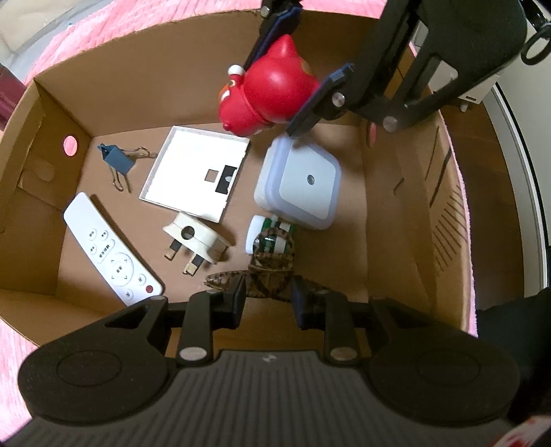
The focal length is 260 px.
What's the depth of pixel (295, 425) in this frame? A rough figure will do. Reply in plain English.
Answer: 36 millimeters from the camera.
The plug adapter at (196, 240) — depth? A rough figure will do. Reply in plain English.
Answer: I'd estimate 168 millimeters.
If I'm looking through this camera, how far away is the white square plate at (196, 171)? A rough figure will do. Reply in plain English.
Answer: About 236 millimeters.
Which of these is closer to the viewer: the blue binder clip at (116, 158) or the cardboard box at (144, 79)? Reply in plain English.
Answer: Looks like the cardboard box.
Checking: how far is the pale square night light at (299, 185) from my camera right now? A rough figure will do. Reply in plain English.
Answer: Depth: 180 millimeters.
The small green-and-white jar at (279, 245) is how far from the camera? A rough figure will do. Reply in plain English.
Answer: It's about 185 millimeters away.
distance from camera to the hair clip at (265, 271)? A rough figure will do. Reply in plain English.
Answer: It's about 180 millimeters away.
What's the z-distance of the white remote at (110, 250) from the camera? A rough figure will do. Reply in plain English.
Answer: Its depth is about 206 millimeters.
